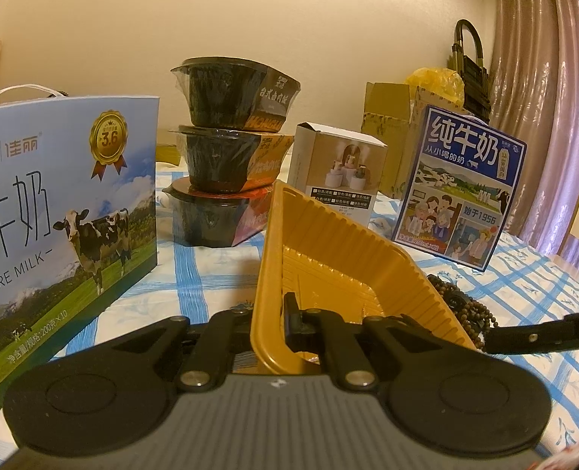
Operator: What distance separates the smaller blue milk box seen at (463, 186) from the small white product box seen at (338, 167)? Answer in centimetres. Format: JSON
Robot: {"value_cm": 26}
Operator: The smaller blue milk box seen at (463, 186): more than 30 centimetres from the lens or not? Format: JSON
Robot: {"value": true}
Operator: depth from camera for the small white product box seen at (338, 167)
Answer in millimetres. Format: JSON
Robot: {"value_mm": 437}
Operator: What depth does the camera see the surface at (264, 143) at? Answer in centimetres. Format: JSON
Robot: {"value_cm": 36}
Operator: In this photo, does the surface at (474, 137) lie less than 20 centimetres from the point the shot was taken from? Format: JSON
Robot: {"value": false}
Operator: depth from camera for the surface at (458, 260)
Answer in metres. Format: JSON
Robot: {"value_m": 0.50}
